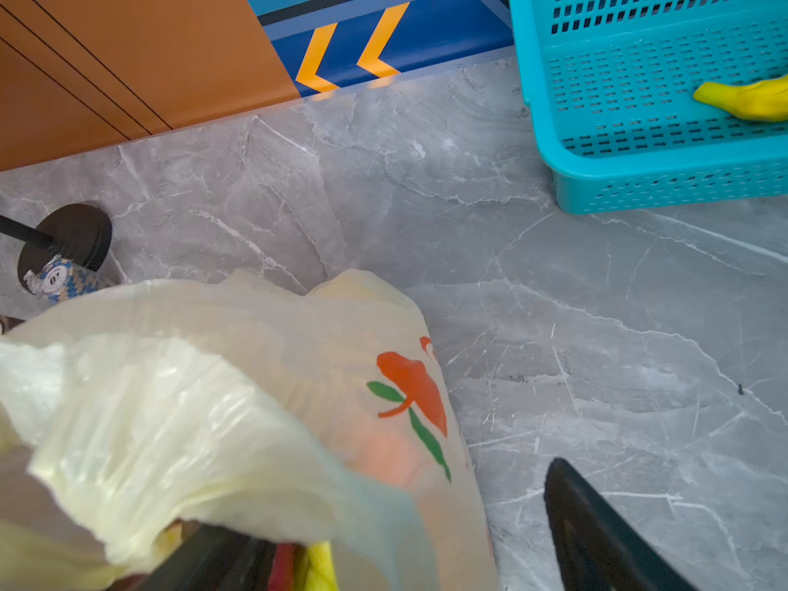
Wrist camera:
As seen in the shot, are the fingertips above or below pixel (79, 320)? below
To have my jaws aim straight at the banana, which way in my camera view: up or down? up
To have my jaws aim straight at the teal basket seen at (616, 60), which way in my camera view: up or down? up
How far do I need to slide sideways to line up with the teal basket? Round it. 21 cm to the right
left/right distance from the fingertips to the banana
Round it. 30 cm to the right
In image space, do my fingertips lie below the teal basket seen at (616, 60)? yes
